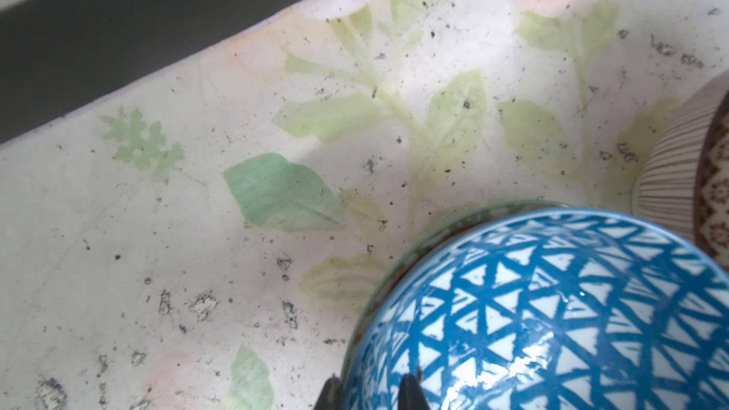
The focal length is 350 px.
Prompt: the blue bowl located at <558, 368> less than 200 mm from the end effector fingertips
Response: yes

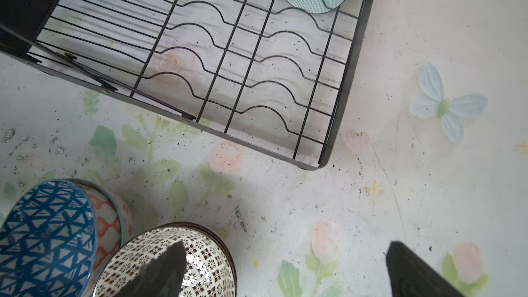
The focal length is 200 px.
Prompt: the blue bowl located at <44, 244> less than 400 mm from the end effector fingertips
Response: yes

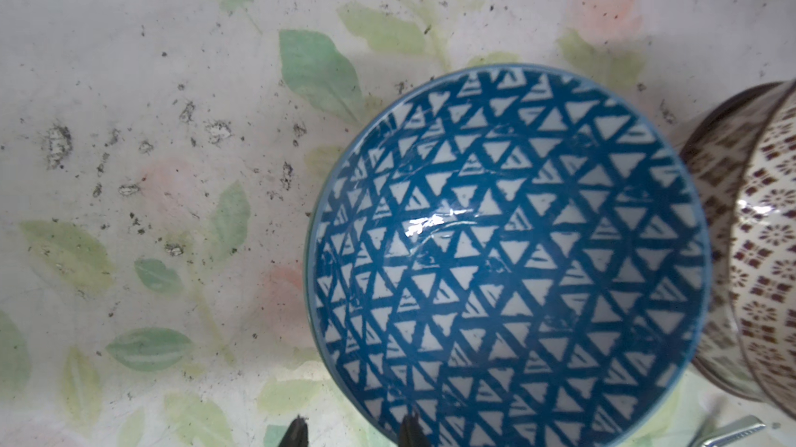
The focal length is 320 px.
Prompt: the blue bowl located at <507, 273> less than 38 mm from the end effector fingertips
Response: no

